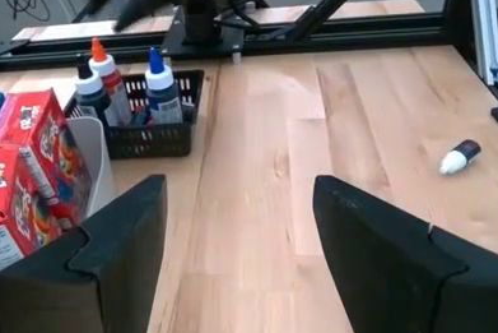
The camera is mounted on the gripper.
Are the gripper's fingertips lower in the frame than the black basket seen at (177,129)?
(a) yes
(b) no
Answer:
a
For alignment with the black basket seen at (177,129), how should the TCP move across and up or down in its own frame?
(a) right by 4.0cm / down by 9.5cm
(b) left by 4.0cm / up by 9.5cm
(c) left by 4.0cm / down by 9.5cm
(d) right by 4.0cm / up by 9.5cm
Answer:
c
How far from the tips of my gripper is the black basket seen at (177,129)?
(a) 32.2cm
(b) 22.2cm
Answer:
a
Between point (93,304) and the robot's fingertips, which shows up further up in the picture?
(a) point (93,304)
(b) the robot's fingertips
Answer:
b
